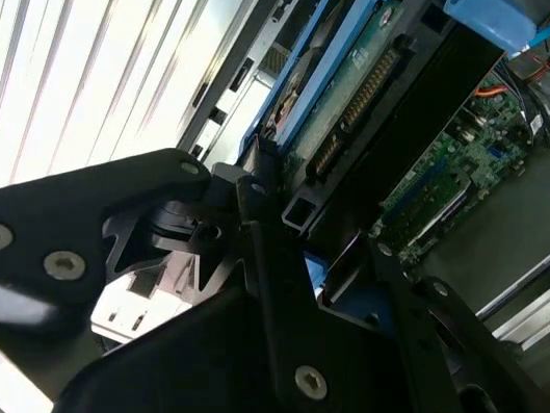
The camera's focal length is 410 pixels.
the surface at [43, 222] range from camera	7.3cm
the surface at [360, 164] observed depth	12.0cm
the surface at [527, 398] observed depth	8.6cm
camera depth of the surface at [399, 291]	10.1cm
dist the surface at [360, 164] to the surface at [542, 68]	36.4cm
